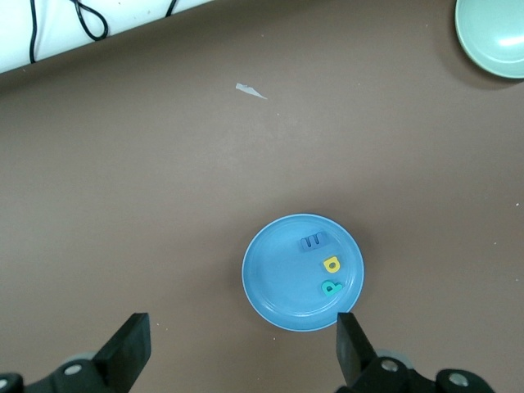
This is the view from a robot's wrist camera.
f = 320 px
The blue plate seen at [303, 268] is positioned to the gripper's right.
The forward distance from the fingertips along the approach axis to the blue plate seen at [303, 268] is 14 inches.
